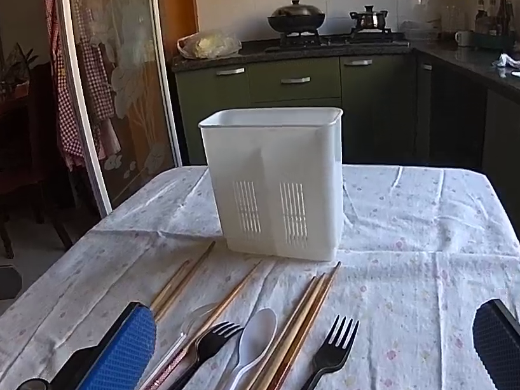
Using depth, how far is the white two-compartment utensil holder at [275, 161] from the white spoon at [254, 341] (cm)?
17.4 centimetres or so.

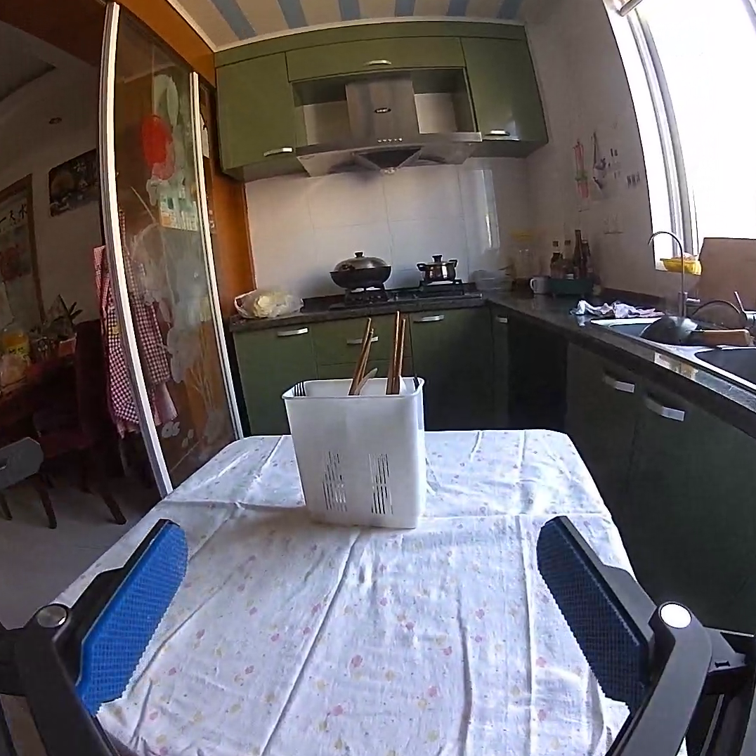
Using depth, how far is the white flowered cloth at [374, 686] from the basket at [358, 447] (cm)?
24.0 centimetres or so.

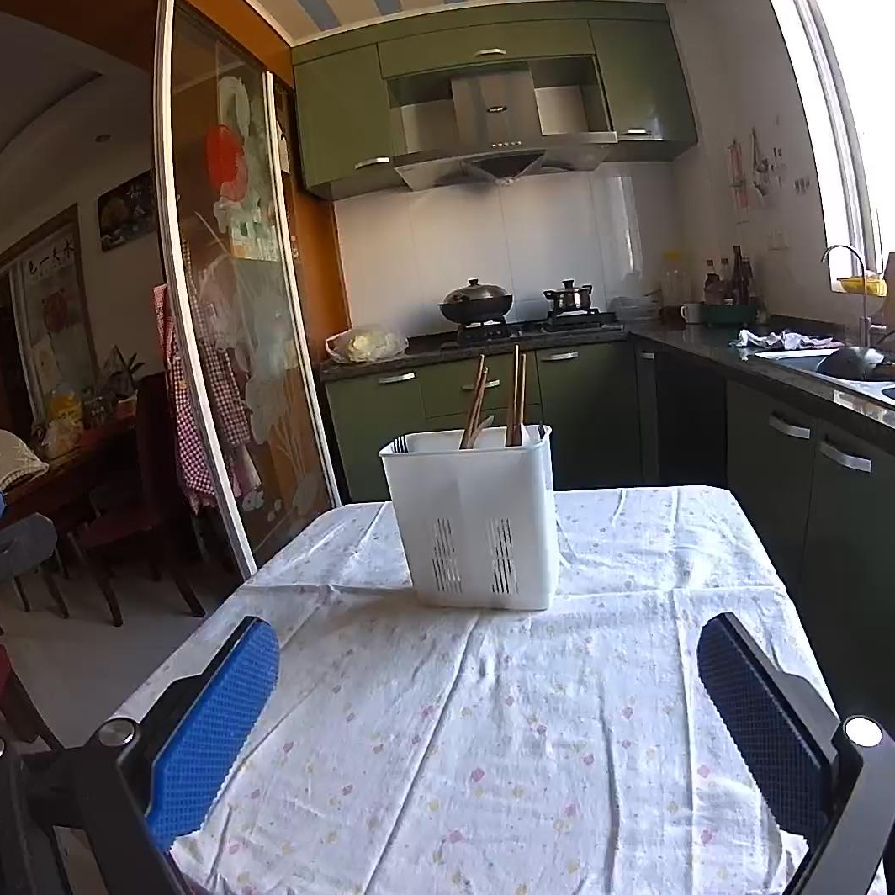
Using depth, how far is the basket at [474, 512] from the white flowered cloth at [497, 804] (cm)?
23.8 centimetres or so.

